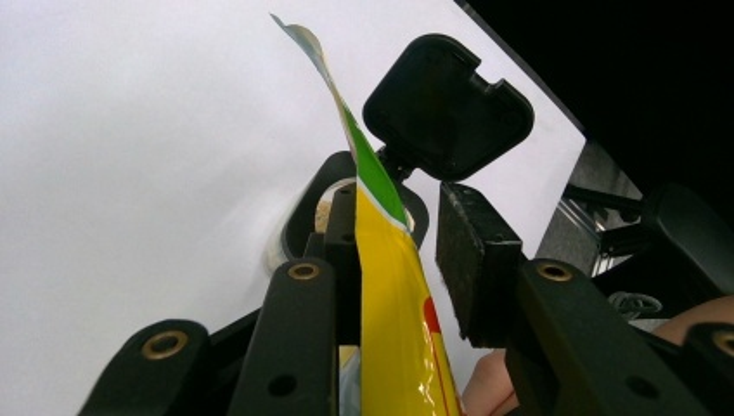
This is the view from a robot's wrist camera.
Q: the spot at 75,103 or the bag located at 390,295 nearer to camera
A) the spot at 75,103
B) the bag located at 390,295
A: B
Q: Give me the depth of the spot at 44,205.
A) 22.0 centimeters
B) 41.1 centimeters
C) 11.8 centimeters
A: A
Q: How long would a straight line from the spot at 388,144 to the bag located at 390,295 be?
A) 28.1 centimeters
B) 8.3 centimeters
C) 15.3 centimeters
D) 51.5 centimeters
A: C
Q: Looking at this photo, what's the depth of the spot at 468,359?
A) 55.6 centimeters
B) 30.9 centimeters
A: B
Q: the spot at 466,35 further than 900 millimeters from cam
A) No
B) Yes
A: A
